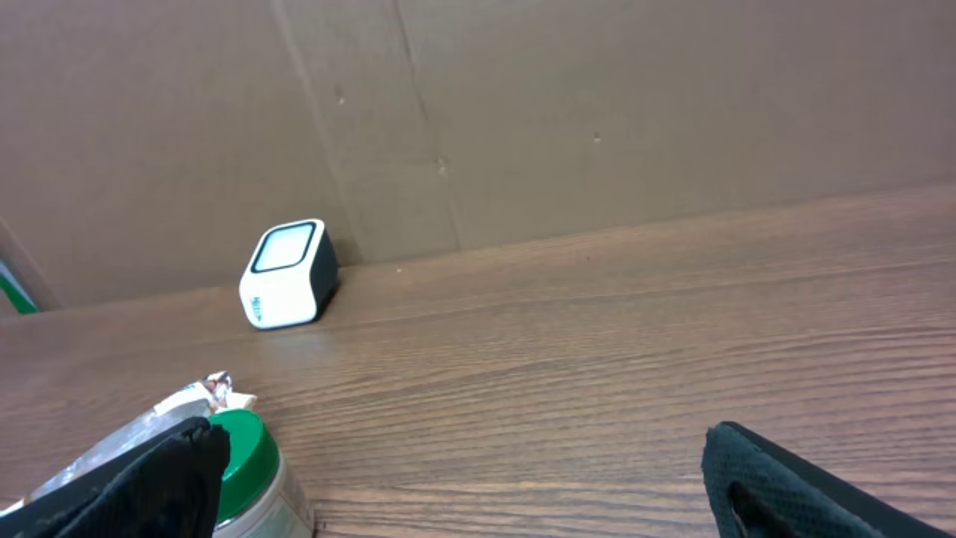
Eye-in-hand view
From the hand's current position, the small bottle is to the left.
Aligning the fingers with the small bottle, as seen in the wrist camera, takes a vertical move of 15 cm down.
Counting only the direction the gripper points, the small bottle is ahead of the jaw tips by 11 cm.
